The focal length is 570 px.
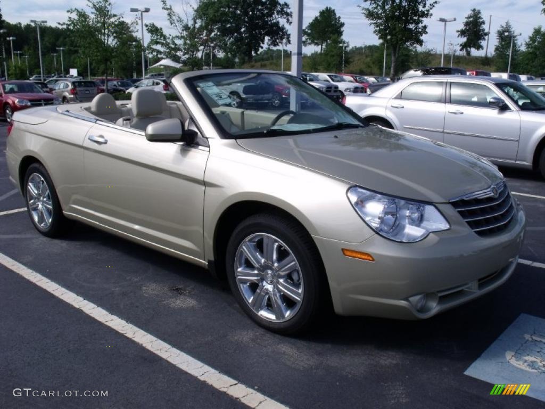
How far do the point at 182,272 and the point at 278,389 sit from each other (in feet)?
6.18

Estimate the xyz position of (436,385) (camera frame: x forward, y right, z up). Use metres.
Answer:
(2.94, 0.84, -0.93)

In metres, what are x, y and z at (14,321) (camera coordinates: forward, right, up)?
(3.70, -1.67, -0.76)

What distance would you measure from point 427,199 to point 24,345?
248 centimetres

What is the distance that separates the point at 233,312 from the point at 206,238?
1.81 ft

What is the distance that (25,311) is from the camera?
152 inches

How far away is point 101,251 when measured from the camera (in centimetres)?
514

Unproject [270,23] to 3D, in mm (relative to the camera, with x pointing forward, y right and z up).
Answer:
(63750, -209, 20291)

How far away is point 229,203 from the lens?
3.52 meters

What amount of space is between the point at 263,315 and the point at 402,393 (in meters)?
1.00

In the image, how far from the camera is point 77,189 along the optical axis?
478 centimetres

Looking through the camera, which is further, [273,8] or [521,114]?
[273,8]

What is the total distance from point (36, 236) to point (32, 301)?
5.66 ft

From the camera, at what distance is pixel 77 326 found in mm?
3623

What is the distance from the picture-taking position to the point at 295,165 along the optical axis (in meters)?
3.33

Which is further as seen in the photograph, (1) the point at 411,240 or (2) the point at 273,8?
(2) the point at 273,8

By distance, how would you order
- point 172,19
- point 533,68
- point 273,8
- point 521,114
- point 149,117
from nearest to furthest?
point 149,117, point 521,114, point 172,19, point 533,68, point 273,8

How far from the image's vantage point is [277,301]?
3.44 m

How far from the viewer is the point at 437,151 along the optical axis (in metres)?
3.97

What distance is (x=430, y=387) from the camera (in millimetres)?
2924

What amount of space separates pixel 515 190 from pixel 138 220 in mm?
5768

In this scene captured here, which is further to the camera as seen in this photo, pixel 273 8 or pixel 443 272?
pixel 273 8

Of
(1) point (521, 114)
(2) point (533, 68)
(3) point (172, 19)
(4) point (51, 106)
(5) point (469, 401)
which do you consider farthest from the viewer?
(2) point (533, 68)
